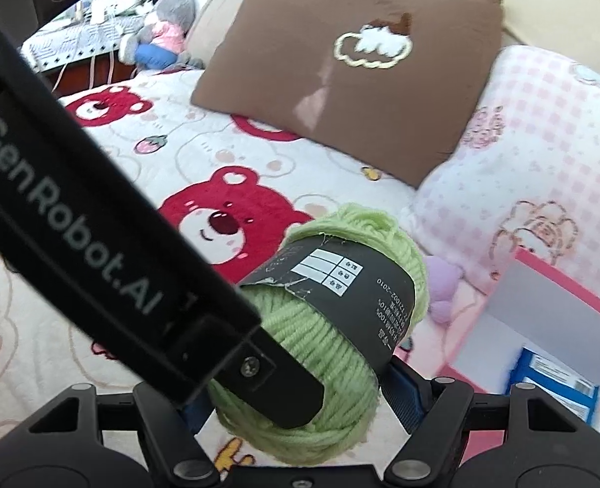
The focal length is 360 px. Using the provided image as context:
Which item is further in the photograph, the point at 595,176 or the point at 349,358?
the point at 595,176

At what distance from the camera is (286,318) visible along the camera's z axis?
102 mm

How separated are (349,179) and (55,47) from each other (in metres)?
1.230

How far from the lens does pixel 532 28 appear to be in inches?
17.18

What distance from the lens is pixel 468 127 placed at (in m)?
0.499

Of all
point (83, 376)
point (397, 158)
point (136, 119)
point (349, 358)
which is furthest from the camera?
point (136, 119)

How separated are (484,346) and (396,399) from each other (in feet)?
1.095

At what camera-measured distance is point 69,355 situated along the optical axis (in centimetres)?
30.9

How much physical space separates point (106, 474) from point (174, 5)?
147.6cm

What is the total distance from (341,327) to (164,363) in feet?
0.191

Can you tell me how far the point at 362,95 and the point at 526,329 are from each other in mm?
433

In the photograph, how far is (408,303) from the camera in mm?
123

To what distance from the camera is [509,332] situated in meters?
0.394

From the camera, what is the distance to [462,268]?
0.451 m

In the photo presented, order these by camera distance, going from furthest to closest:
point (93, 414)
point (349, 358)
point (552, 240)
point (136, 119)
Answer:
point (136, 119), point (552, 240), point (349, 358), point (93, 414)

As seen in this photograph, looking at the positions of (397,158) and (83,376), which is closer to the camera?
(83,376)

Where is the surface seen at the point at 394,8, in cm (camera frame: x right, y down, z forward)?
(15.8, -40.7, 52.8)

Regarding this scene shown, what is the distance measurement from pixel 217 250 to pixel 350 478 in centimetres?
43.0

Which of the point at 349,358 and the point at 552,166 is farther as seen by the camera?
the point at 552,166

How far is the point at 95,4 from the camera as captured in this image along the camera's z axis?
108.0cm

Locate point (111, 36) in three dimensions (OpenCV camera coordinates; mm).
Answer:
(-714, -815, 1131)

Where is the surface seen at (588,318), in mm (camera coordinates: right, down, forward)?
(318, 72, 311)

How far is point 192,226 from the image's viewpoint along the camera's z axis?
0.496 meters
